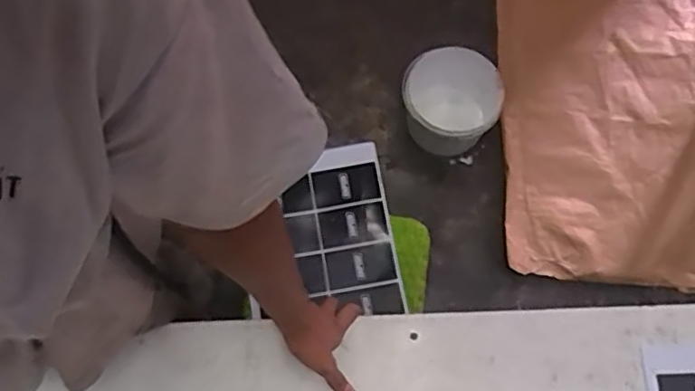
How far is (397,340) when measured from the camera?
0.783 meters

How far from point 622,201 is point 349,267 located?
2.831 ft

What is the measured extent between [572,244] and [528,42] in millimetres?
565

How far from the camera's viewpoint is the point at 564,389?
777 mm

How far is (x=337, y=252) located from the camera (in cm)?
103.0

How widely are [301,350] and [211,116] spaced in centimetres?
39.7

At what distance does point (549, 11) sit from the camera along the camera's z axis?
5.585 feet

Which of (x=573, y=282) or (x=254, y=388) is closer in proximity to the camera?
(x=254, y=388)

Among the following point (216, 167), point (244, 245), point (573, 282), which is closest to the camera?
point (216, 167)

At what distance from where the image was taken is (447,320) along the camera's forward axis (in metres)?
0.787

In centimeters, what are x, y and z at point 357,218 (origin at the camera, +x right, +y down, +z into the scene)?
(1.6, 3.8, 104.5)

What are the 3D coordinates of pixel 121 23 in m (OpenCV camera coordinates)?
(-0.093, -0.071, 0.258)

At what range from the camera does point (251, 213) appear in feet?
1.443

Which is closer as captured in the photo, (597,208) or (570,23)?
(597,208)

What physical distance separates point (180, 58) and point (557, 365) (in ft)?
2.137

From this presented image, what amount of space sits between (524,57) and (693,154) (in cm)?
49.6

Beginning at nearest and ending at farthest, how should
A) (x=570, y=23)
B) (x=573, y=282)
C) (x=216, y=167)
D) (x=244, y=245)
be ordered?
(x=216, y=167)
(x=244, y=245)
(x=573, y=282)
(x=570, y=23)

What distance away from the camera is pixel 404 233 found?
1.041m

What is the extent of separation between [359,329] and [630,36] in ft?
4.373

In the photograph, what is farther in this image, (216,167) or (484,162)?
(484,162)

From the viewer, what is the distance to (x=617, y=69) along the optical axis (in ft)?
5.481

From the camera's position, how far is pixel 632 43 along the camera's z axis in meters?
1.707

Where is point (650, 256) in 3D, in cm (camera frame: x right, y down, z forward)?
(72.3, 14.6, 150.1)
